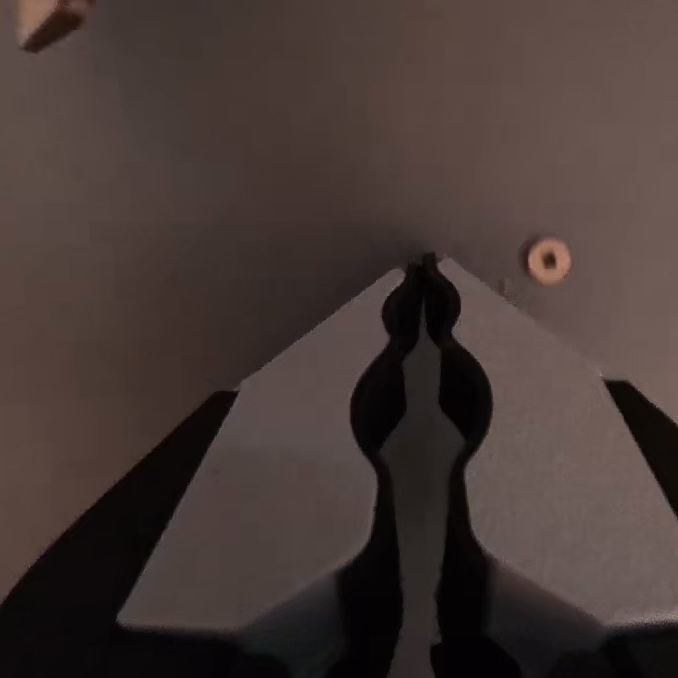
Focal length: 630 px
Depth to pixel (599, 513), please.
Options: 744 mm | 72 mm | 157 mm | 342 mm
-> 72 mm
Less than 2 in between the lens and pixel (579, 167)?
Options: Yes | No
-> No
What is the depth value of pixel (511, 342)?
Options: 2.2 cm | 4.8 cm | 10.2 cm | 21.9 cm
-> 10.2 cm
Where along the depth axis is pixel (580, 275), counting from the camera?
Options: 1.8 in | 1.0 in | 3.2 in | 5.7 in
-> 5.7 in
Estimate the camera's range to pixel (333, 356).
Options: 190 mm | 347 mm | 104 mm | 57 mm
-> 104 mm
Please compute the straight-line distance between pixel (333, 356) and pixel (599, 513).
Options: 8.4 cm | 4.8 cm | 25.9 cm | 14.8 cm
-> 4.8 cm
